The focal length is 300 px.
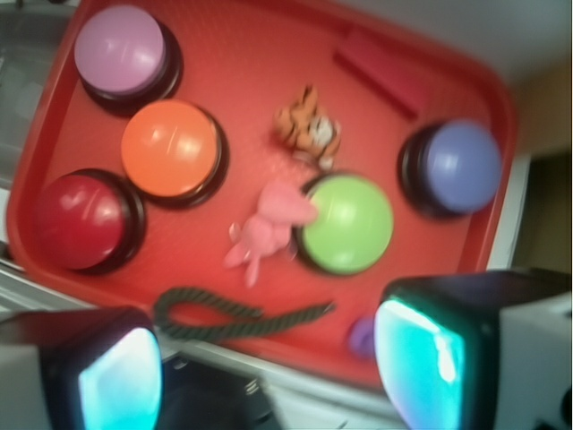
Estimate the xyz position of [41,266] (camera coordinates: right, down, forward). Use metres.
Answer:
(-0.198, 0.041, 0.240)

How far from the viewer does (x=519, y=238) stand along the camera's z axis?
278 millimetres

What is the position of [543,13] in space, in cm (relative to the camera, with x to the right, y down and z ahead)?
(20.1, -15.2, 18.2)

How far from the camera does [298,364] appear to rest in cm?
25.0

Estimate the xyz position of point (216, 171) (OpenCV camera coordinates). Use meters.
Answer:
(-0.044, -0.037, 0.230)

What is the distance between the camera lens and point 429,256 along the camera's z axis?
0.27 m

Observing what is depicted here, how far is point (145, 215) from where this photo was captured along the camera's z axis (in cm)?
24.6

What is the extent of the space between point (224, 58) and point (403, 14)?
0.16 metres

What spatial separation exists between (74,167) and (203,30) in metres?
0.16

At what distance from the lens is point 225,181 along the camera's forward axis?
25.0 centimetres

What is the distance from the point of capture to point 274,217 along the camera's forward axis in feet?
0.72

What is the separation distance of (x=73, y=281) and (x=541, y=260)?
0.42 m

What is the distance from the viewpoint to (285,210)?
8.57 inches

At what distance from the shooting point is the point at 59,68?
23.8cm

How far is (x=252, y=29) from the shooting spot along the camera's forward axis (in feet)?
0.82

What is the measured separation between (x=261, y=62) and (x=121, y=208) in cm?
16.8

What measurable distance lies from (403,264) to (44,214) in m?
0.30

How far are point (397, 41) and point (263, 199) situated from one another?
184 millimetres
